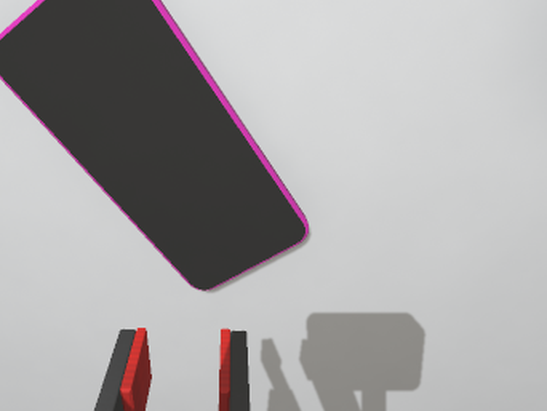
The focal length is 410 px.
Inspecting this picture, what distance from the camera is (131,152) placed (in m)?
0.189

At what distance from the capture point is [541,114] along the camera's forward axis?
0.675 ft

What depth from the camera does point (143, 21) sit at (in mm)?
164

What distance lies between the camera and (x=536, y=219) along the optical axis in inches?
9.22

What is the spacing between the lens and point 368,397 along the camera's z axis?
11.71 inches

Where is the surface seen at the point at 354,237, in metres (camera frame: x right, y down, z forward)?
(0.043, 0.018, 0.231)

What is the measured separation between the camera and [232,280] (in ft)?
0.786

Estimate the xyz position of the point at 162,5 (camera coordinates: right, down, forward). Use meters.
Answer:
(-0.046, -0.080, 0.164)

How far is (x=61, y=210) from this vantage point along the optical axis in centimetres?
21.0

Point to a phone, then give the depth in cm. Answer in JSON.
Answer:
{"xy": [147, 120], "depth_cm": 18.3}

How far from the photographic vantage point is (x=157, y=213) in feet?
0.675
